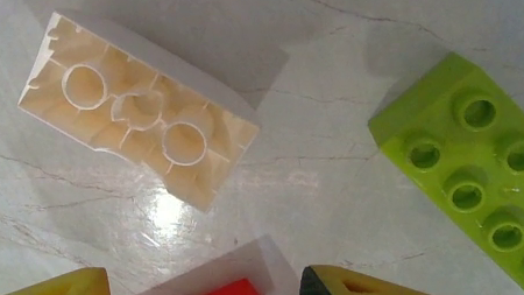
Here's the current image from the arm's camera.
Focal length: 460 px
Does the cream lego at pixel (140, 124) have a width below 6 centimeters?
(1) Yes
(2) No
(1)
Must the cream lego at pixel (140, 124) go left or right to be in the horizontal centre of the picture?
(1) right
(2) left
(1)
